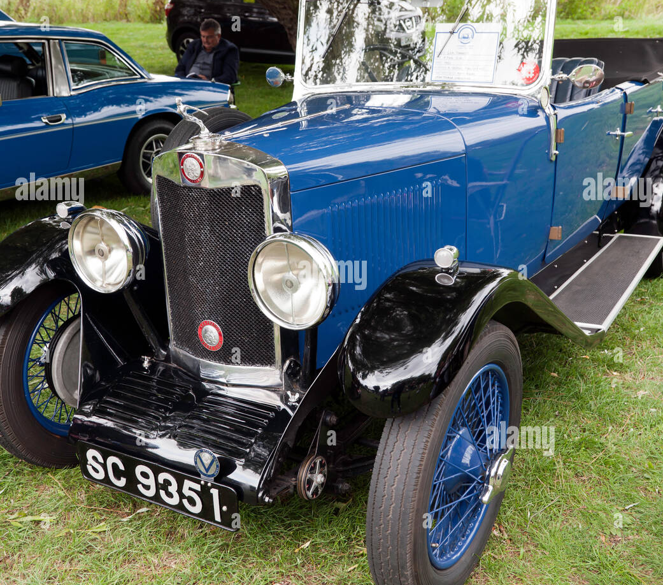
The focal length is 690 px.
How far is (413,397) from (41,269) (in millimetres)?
1560

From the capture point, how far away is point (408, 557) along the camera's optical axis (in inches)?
77.6

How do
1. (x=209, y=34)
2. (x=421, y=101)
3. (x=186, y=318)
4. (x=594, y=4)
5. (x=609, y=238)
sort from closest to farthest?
(x=186, y=318) < (x=421, y=101) < (x=609, y=238) < (x=209, y=34) < (x=594, y=4)

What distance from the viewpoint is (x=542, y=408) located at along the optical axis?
3303mm

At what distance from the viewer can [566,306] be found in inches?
132

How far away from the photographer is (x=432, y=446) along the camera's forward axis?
1.99 meters

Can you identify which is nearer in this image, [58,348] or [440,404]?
[440,404]

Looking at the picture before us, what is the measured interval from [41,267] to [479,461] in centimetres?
177

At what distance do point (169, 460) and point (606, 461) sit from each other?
1.84 metres

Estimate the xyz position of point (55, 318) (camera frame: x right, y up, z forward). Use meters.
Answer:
(-1.16, -0.11, 2.88)

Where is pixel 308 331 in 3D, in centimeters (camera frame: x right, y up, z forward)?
(-8, -13, 234)

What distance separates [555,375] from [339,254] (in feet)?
5.71

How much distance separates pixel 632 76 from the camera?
485 centimetres

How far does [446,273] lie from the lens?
222 centimetres

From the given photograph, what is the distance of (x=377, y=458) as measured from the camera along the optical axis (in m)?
2.03

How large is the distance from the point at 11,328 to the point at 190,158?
40.7 inches

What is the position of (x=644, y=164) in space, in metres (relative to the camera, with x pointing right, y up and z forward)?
(2.13, 0.87, 4.68)

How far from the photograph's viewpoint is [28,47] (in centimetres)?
593

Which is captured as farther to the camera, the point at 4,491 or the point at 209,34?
the point at 209,34

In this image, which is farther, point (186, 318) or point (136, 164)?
point (136, 164)

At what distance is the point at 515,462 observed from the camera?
9.56 ft

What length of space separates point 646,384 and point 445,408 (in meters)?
1.94

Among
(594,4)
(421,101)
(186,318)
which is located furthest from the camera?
(594,4)
